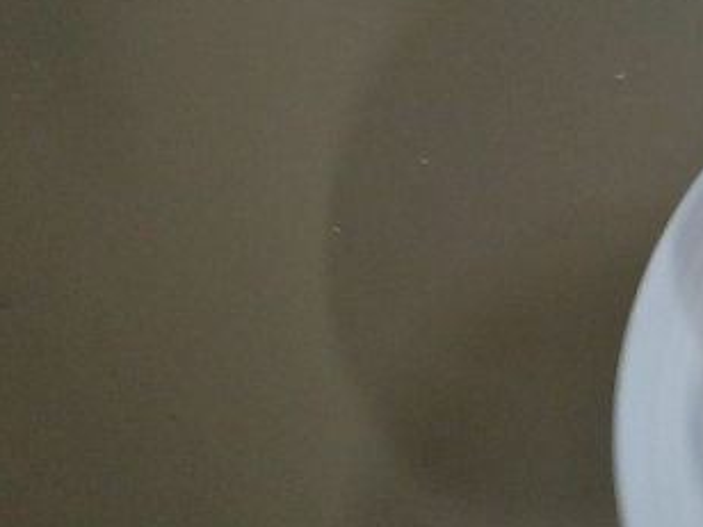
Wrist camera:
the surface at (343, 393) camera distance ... 0.35 metres
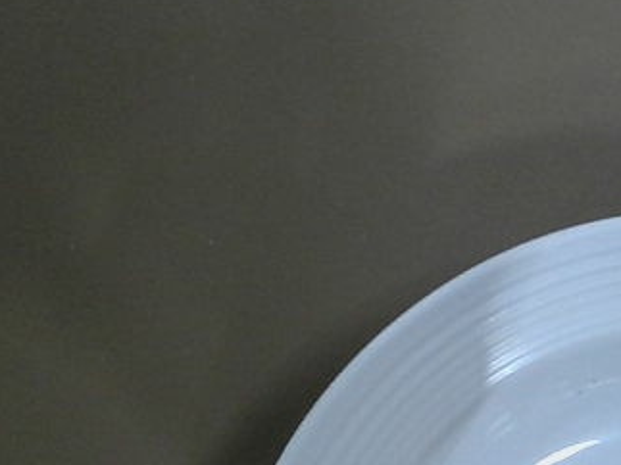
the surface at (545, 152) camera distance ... 0.24 metres
